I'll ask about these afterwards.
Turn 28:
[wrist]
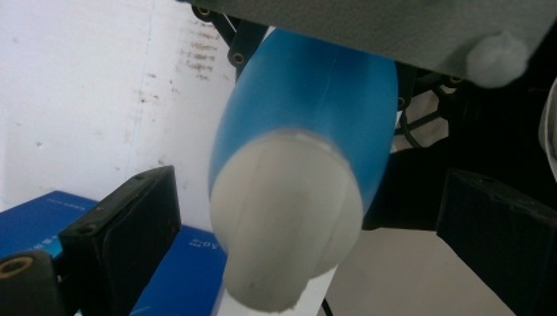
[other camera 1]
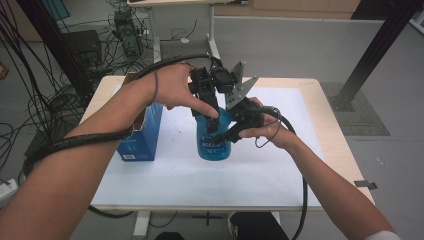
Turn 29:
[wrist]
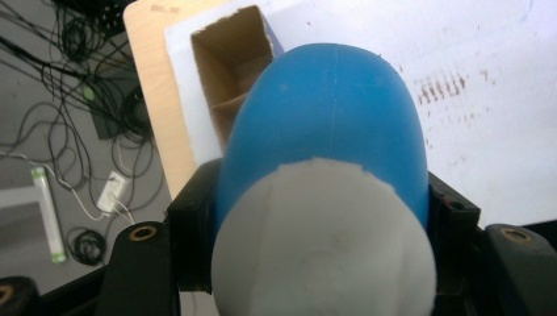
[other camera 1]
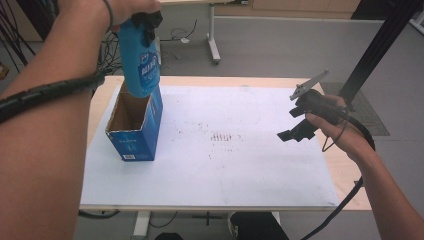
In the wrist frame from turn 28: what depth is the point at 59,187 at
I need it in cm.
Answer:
36.9 cm.
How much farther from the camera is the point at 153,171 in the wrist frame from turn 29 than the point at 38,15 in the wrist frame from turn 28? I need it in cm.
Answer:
102.3 cm.
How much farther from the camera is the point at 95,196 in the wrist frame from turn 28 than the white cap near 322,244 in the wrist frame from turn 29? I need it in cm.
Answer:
31.6 cm.
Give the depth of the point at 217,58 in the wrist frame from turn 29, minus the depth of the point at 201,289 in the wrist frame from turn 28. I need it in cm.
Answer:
16.5 cm.
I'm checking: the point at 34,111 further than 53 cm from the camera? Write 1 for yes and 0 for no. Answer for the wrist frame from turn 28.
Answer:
0
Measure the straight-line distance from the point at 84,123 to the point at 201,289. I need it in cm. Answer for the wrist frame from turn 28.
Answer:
24.5 cm.
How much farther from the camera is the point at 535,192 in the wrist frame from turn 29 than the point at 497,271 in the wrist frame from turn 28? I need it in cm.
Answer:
34.8 cm.
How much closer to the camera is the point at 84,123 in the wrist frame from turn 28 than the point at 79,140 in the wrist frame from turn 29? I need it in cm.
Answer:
108.2 cm.
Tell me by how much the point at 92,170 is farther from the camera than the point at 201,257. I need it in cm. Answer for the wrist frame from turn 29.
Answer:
134.7 cm.
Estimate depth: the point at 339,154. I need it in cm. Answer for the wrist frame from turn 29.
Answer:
6.8 cm.
